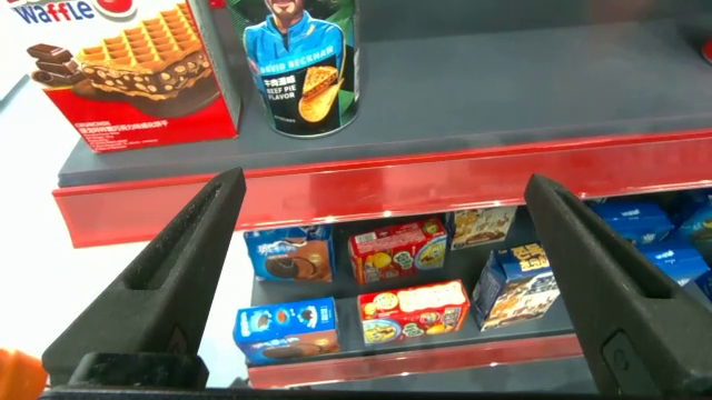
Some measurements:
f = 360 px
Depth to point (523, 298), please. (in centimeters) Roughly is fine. 48 cm
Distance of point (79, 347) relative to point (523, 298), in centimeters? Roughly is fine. 50 cm
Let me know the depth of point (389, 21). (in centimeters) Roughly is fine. 33 cm
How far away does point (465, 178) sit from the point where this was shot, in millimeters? 232 mm
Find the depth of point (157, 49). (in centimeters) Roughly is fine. 19 cm
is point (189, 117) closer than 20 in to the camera yes
